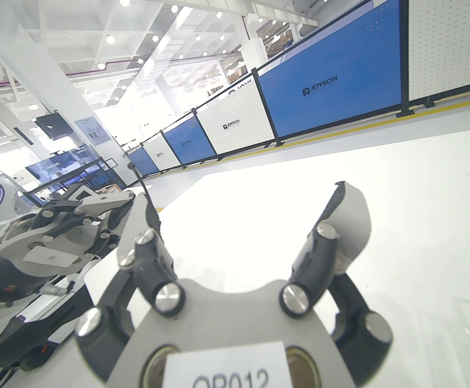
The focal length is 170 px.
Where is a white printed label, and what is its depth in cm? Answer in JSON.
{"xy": [260, 365], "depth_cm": 4.4}
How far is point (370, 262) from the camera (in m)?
0.213
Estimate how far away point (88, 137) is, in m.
3.171
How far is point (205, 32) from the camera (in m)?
4.676
